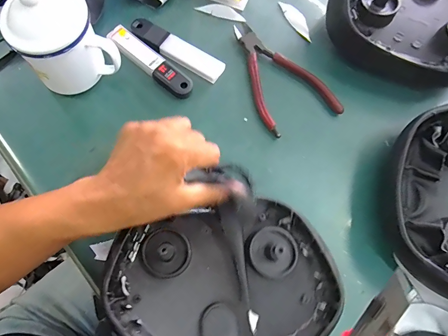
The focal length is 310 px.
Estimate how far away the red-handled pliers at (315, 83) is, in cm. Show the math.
Opposite edges: (236, 24), (278, 137)
Real size across the line of sight ≈ 14.3 cm
Size in pixels = √((278 − 236)² + (137 − 24)²) = 121 px
Depth = focal length × real size ÷ size in pixels = 310 × 14.3 ÷ 121 = 36.6 cm
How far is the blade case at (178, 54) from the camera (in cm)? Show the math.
Opposite edges: (131, 23), (221, 75)
Real size across the line of sight ≈ 12.5 cm
Size in pixels = √((221 − 131)² + (75 − 23)²) = 104 px
Depth = focal length × real size ÷ size in pixels = 310 × 12.5 ÷ 104 = 37.3 cm
